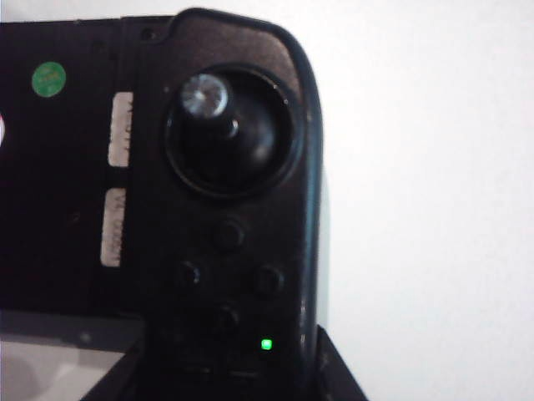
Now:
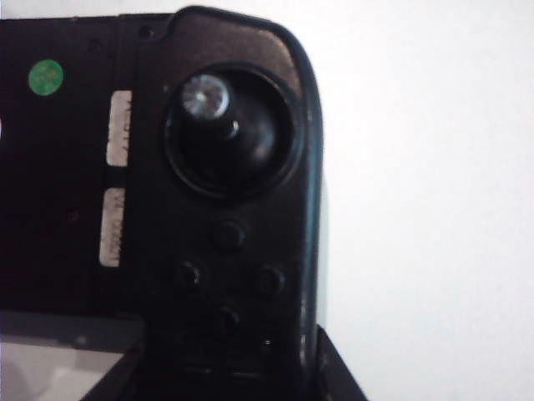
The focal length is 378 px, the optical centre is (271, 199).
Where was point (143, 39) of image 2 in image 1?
[144, 41]
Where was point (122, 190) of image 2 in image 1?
[123, 191]
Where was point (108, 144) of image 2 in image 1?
[110, 145]
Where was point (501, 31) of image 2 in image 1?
[500, 31]
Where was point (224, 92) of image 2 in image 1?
[222, 91]
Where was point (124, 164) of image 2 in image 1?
[125, 164]
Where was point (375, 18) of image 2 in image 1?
[374, 19]
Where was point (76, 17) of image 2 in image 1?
[79, 20]
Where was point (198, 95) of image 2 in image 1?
[198, 94]
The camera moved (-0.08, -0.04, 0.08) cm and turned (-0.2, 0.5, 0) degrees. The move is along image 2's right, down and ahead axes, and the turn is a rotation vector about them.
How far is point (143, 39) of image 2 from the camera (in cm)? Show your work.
In image 1: (144, 41)
Lens distortion: small
Corrected for the turn = (144, 41) rotated by (0.2, -0.5, 0) degrees = (140, 39)
Shift in x = 140 - 143 = -3 px, too small to triangulate
Depth by eye ≈ 9.9 cm
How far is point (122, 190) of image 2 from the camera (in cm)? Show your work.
In image 1: (123, 191)
Lens distortion: small
Corrected for the turn = (123, 191) rotated by (0.2, -0.5, 0) degrees = (119, 190)
Shift in x = 119 - 122 = -3 px, too small to triangulate
Depth by eye ≈ 9.6 cm
